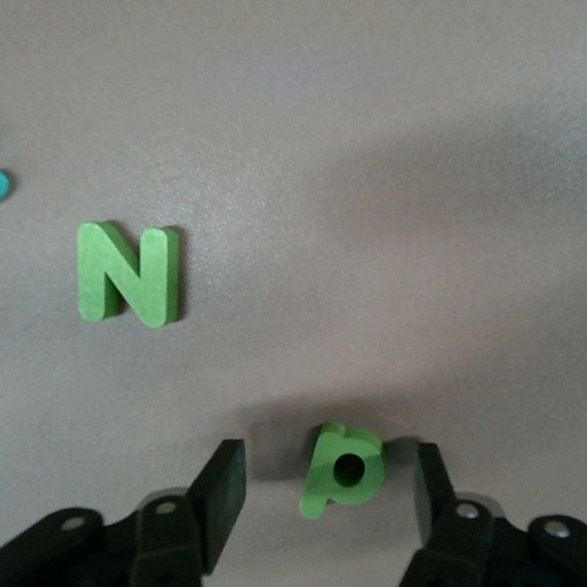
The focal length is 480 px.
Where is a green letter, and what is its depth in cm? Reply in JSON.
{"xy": [108, 268], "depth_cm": 14.6}
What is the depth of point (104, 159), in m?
0.148
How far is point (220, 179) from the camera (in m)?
0.147
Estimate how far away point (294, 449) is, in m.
0.162
